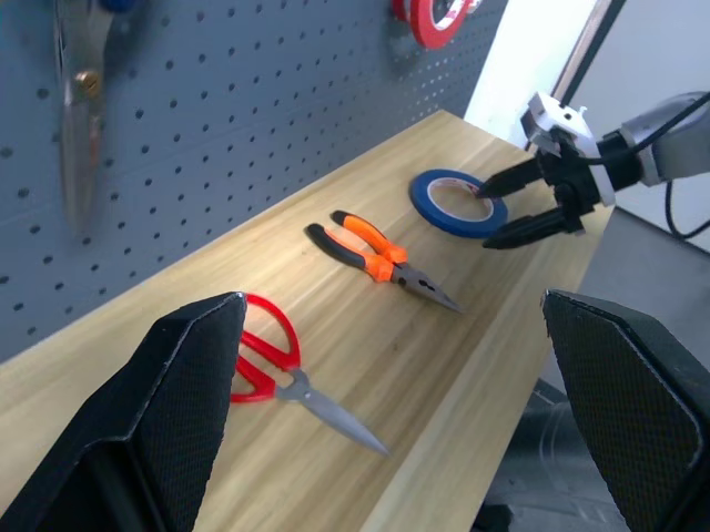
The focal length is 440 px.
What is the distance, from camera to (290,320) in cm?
34.4

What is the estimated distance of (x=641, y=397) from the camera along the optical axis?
0.224ft

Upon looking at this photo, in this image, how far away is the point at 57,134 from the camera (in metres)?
0.229

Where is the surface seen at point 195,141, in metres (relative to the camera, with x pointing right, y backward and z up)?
(-0.112, -0.311, 0.092)

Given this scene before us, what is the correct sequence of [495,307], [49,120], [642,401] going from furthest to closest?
[495,307] > [49,120] > [642,401]

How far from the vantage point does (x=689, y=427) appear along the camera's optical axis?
0.059 m

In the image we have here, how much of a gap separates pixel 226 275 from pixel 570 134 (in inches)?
12.30

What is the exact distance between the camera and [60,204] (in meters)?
0.253

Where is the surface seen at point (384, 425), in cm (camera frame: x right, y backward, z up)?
(2.2, -30.7, -10.9)

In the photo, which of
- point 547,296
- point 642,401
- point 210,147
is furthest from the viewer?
point 210,147

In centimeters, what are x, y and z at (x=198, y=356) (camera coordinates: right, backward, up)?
(-2.7, -7.7, -1.5)

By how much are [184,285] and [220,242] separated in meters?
0.058

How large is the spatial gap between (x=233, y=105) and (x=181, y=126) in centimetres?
4.6

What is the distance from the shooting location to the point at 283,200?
449 millimetres

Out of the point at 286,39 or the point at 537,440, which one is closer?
the point at 286,39

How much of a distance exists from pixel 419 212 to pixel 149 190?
0.277 m

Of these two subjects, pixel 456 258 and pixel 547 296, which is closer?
pixel 547 296

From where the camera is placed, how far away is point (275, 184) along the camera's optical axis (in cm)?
42.3

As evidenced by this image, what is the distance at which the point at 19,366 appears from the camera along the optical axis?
28.3 centimetres

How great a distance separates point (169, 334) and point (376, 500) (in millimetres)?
242

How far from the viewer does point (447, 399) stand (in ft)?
1.085

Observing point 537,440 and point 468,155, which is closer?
point 537,440
